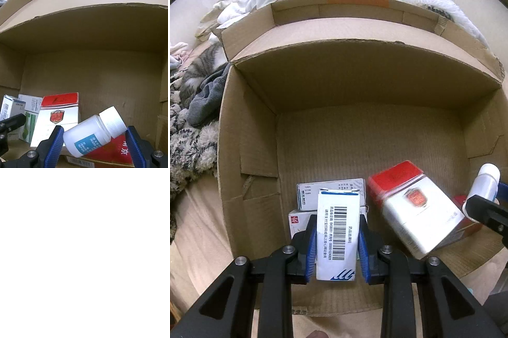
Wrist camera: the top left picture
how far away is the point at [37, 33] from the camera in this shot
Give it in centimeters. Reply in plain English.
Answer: It's 17.0 cm away.
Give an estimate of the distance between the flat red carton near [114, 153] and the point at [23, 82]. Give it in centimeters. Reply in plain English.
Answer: I get 21.6 cm.
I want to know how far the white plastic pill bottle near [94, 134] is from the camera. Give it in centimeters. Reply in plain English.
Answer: 10.5 cm or so.
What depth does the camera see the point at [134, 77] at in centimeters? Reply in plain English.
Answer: I'd estimate 17.2 cm.
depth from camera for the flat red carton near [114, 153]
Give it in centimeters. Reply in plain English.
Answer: The flat red carton near [114, 153] sits about 12.9 cm away.
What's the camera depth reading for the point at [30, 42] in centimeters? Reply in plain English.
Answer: Approximately 19.9 cm.
